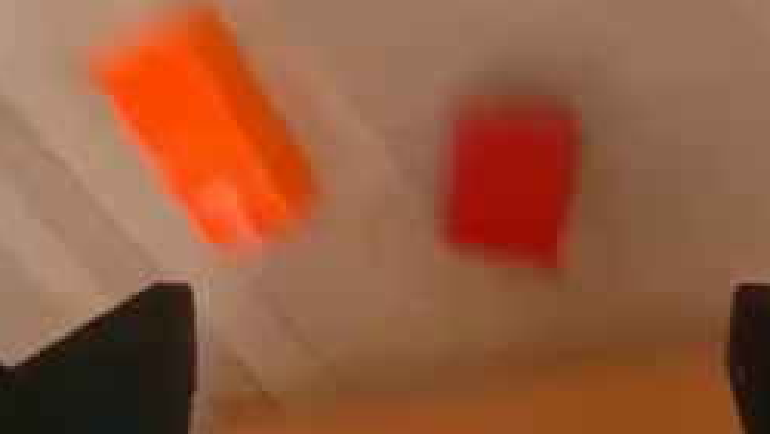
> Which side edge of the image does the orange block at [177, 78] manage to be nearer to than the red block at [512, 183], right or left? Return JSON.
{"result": "left"}
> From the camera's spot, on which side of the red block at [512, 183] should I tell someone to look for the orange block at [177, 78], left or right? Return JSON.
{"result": "left"}
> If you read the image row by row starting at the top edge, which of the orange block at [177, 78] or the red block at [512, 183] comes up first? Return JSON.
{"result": "the orange block"}
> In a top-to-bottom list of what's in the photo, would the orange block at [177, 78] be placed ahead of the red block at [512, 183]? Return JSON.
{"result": "yes"}
